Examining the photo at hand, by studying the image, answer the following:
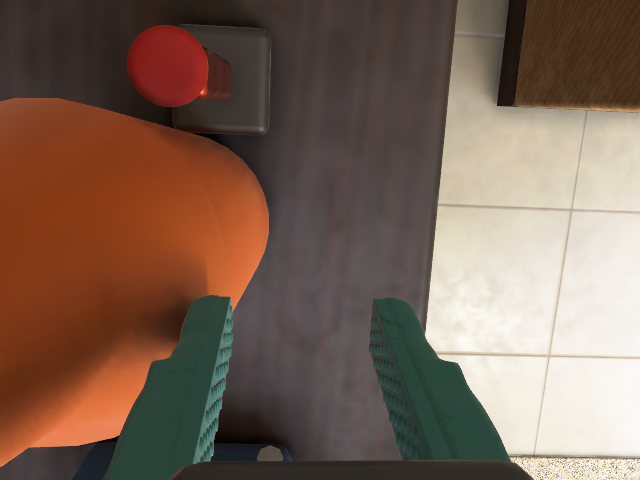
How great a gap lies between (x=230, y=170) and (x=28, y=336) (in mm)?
170

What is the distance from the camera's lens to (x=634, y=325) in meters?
1.36

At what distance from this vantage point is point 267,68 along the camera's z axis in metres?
0.32

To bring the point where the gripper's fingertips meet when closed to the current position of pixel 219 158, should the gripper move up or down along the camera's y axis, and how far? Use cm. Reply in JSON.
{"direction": "up", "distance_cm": 6.2}

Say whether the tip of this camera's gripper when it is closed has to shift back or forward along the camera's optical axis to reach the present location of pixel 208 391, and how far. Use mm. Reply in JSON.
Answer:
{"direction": "back", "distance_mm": 51}

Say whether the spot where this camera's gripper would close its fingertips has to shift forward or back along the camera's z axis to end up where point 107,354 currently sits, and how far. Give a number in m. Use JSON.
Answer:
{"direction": "back", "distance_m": 0.032}

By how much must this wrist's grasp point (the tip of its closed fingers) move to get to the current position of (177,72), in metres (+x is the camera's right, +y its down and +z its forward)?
(-0.041, -0.079, 0.018)

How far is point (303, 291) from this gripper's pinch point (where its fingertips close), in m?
0.21

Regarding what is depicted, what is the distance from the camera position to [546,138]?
1.24 meters

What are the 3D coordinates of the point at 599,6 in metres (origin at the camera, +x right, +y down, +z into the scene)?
(0.405, -0.338, 0.821)

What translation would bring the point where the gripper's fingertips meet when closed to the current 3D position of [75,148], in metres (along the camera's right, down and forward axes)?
(-0.059, -0.048, -0.018)

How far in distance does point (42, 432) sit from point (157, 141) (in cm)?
8.8

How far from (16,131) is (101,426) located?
0.274 ft

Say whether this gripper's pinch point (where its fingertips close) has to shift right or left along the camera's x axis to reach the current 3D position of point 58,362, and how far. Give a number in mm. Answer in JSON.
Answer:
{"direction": "left", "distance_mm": 46}

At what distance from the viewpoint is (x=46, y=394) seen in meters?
0.11

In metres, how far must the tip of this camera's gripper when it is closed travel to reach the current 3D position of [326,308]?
0.21

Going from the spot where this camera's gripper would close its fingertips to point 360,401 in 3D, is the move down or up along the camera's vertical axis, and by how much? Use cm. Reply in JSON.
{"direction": "down", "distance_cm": 8.8}

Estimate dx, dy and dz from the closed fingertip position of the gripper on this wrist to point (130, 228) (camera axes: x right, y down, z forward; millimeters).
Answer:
(-43, -27, -22)

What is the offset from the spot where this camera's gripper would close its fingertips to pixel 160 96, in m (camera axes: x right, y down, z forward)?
(-0.047, -0.072, 0.020)

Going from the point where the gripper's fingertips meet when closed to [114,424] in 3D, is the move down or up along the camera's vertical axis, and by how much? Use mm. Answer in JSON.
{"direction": "down", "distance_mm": 29}
